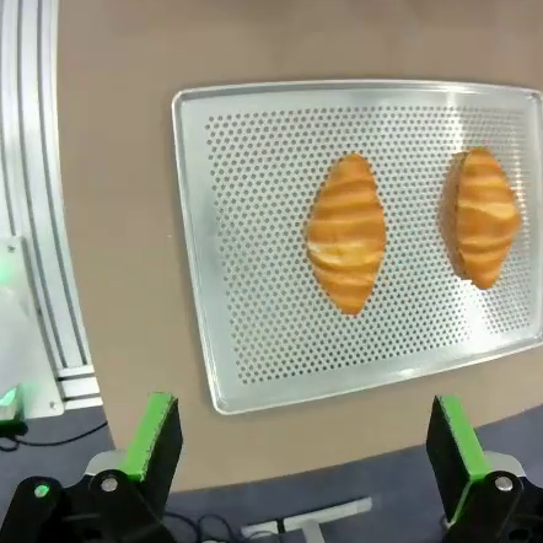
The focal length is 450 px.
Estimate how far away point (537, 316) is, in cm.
49.9
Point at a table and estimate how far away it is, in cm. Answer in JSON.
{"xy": [122, 157], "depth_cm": 36.9}
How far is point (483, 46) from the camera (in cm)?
42.1
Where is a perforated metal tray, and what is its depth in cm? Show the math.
Location: (245, 329)
Edges: (357, 81), (384, 383)
Apparent size = sqrt((384 - 357)**2 + (383 - 81)**2) = 303 px
Real size ~ 30.7 cm
Depth = focal length * real size / apparent size = 450 * 30.7 / 303 = 45.6 cm
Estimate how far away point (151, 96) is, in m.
0.364
